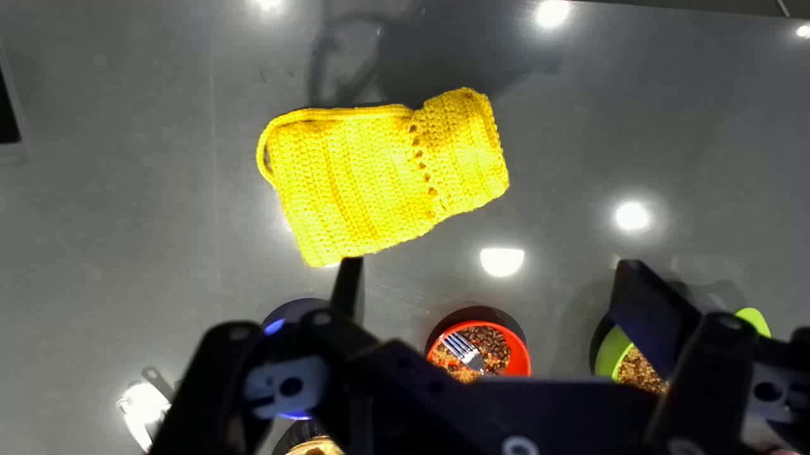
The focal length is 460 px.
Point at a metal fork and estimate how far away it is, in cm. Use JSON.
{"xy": [465, 351], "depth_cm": 61.2}
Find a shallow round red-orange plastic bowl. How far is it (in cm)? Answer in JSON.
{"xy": [521, 365], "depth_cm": 60.4}
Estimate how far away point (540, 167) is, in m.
0.59
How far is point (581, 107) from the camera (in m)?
0.58
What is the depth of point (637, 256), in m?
0.63
